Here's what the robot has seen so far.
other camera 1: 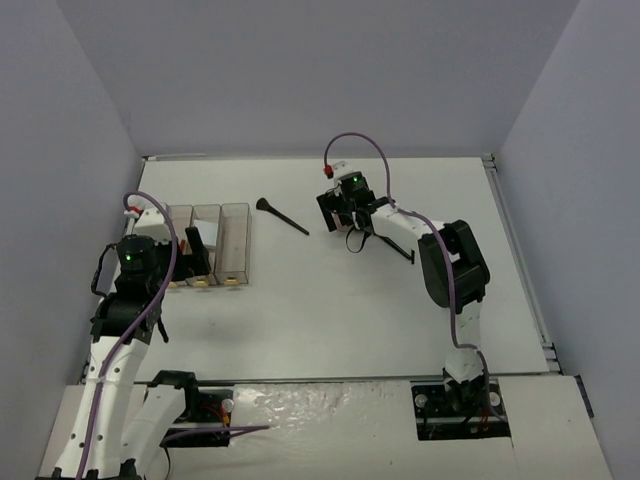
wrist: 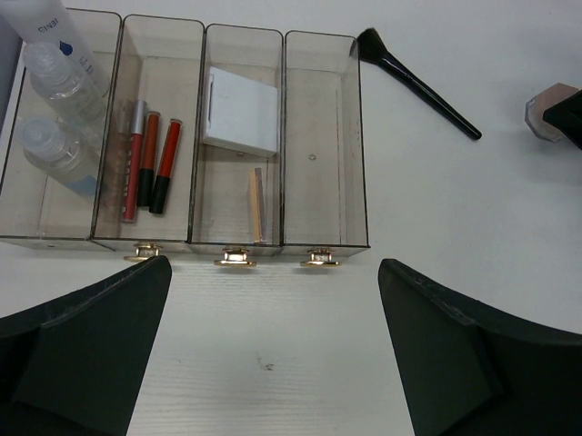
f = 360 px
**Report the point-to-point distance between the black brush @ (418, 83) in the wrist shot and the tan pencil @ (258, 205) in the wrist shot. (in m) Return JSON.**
{"answer_m": 0.261}

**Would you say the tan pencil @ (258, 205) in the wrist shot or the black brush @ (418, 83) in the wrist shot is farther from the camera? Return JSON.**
{"answer": "black brush"}

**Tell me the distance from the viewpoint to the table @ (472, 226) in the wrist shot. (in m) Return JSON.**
{"answer_m": 0.398}

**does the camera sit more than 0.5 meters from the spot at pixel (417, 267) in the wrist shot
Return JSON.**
{"answer": false}

